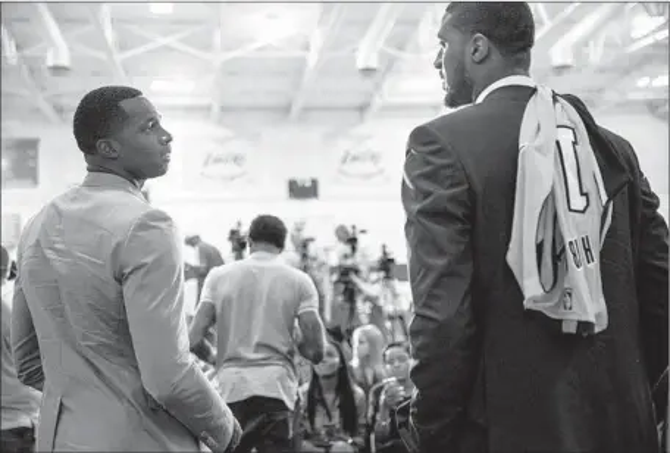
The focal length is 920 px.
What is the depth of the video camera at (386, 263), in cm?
851.6
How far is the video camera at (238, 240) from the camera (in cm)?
589.1
